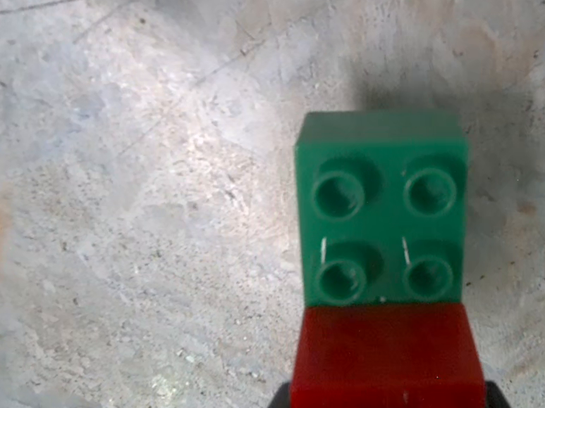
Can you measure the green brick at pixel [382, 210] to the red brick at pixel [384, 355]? Roughly 2.3 cm
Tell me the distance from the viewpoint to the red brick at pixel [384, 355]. Roughly 8.3 cm
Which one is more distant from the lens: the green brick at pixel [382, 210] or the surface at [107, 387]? The surface at [107, 387]
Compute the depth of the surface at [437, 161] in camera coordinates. Roughly 8.1 cm
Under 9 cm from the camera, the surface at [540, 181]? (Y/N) N
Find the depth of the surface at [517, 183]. Roughly 12.0 cm
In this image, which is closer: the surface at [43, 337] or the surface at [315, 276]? The surface at [315, 276]
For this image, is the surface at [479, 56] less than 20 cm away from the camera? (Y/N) Y
